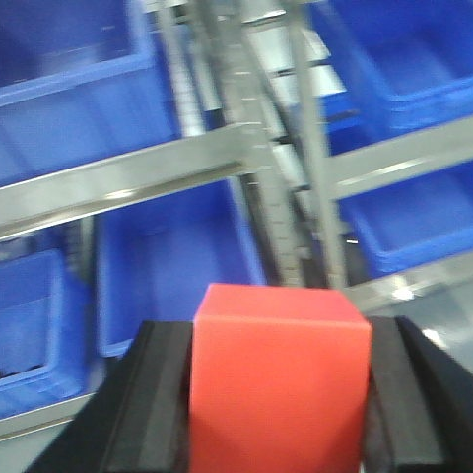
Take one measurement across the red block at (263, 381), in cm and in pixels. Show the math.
Real span ≈ 3.1 cm
Opposite edges: (192, 378), (366, 386)
Apparent span = sqrt((366 - 192)^2 + (386 - 378)^2) = 174 px
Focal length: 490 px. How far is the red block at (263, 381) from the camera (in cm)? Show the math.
Depth = focal length * real span / apparent span = 490 * 3.1 / 174 = 8.7 cm
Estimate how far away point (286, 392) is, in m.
0.088
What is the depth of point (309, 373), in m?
0.089
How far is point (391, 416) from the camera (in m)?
0.080
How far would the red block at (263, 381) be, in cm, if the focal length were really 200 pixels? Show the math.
Depth = focal length * real span / apparent span = 200 * 3.1 / 174 = 3.6 cm
